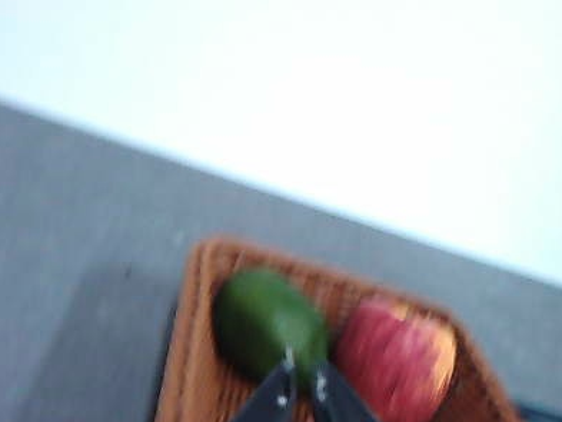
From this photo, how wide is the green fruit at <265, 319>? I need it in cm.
7 centimetres
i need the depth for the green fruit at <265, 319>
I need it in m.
0.37 metres
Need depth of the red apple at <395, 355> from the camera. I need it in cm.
36 centimetres
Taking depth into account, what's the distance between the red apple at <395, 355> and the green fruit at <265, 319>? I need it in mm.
76 millimetres
